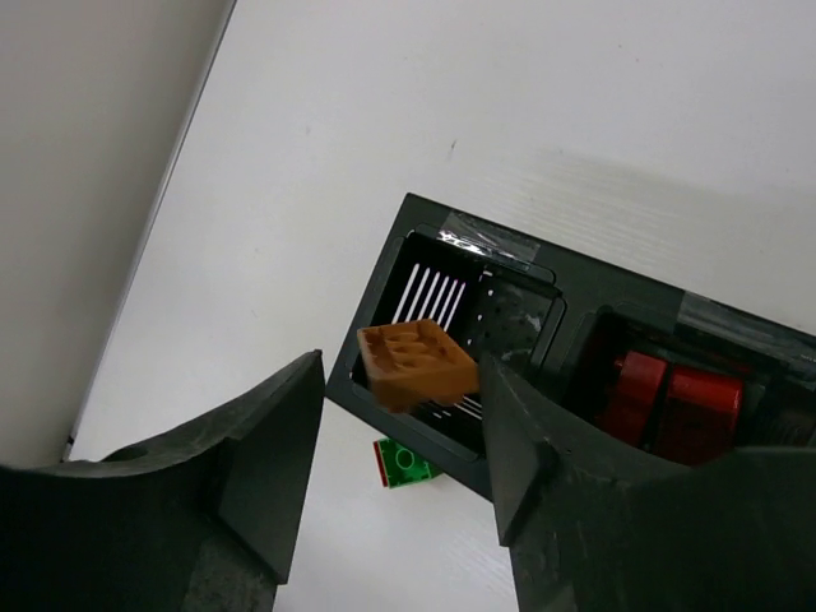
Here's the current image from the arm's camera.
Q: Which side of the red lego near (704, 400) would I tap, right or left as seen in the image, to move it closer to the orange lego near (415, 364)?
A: right
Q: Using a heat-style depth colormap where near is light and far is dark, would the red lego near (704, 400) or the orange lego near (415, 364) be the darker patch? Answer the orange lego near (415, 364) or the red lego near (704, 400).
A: the red lego
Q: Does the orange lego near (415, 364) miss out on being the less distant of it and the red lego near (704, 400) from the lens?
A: no
